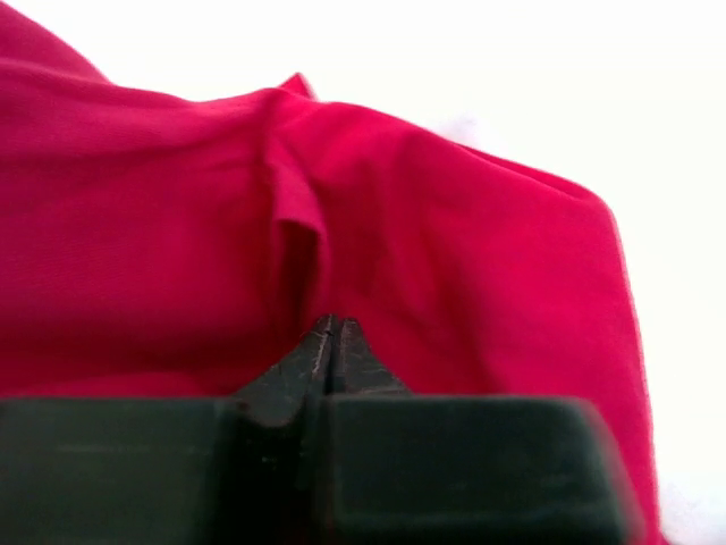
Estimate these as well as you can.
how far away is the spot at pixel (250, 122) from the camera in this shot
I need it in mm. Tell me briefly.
Looking through the camera, the spot at pixel (250, 122) is about 160 millimeters away.
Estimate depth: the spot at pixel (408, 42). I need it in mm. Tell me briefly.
The camera is separated from the spot at pixel (408, 42) by 166 millimeters.
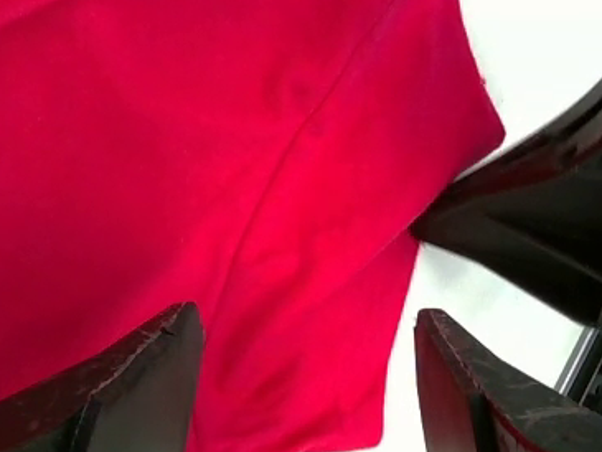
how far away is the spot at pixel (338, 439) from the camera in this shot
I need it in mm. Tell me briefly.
Looking through the camera, the spot at pixel (338, 439) is about 240 millimeters away.
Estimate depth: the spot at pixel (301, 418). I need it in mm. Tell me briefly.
The camera is separated from the spot at pixel (301, 418) by 227 millimeters.
